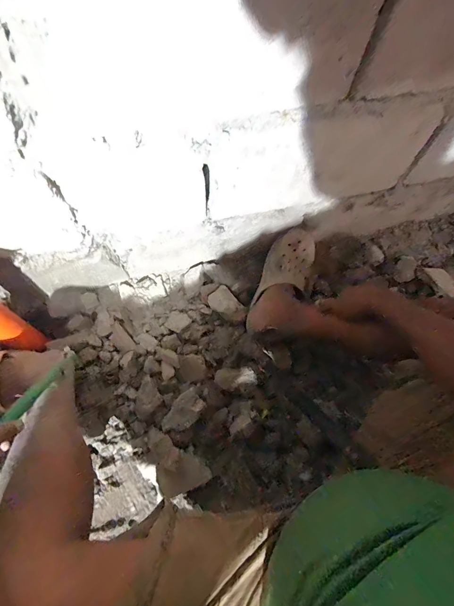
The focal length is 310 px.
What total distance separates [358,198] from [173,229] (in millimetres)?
410

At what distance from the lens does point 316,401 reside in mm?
674

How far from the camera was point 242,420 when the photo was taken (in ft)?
2.122

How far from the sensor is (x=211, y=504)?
0.592 metres

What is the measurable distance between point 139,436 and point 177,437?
0.250 feet

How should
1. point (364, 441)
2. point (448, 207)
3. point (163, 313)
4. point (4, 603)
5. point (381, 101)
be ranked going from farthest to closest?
point (448, 207) → point (163, 313) → point (364, 441) → point (381, 101) → point (4, 603)

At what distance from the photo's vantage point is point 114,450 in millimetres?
622

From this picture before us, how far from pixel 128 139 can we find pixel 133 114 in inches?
1.40

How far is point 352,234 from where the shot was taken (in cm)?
77.6

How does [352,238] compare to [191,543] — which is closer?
[191,543]

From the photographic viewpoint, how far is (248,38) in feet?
1.134

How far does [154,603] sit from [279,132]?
60.6 cm

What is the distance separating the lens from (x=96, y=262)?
25.23 inches

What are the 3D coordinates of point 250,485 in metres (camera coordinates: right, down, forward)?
(0.046, 0.354, 0.611)

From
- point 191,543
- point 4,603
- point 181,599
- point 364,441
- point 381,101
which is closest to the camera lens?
point 4,603

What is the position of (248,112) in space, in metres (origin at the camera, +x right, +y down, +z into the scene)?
(0.029, -0.260, 0.428)

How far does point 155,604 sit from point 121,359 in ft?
1.438

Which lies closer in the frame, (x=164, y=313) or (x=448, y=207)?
(x=164, y=313)

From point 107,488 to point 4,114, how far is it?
2.009 feet

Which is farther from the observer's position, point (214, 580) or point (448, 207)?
point (448, 207)

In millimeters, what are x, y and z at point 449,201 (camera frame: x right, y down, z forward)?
(568, -258, 799)

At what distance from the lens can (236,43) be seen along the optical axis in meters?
0.347

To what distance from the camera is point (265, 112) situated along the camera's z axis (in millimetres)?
436
